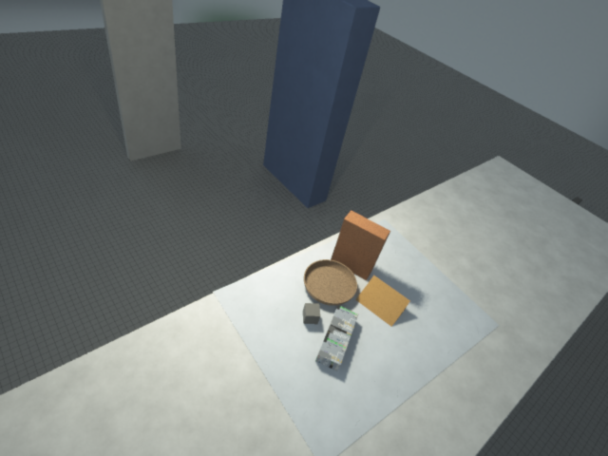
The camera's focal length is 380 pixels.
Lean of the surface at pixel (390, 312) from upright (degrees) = 60
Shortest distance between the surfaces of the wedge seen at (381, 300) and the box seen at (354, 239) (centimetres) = 1.4
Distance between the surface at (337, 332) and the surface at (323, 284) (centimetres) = 15.4
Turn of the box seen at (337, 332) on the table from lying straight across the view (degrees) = 68
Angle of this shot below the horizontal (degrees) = 44
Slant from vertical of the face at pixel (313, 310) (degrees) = 90
